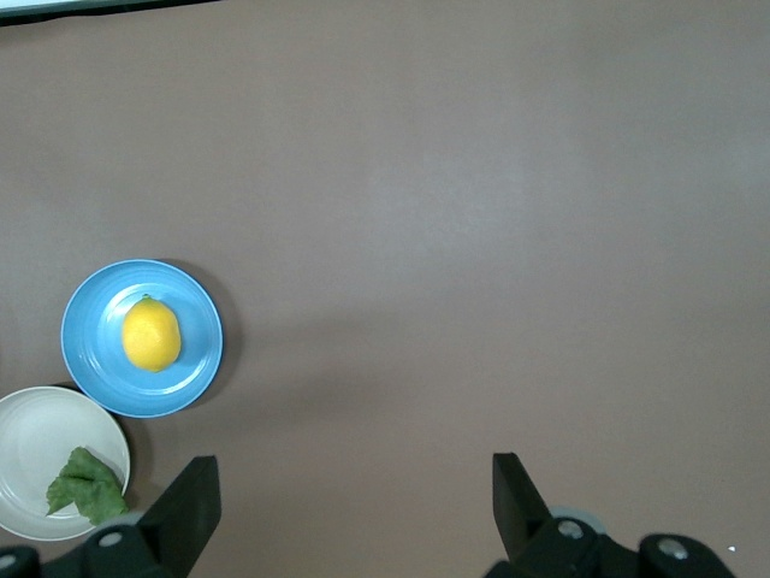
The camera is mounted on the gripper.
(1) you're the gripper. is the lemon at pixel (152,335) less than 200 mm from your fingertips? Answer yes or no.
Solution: No
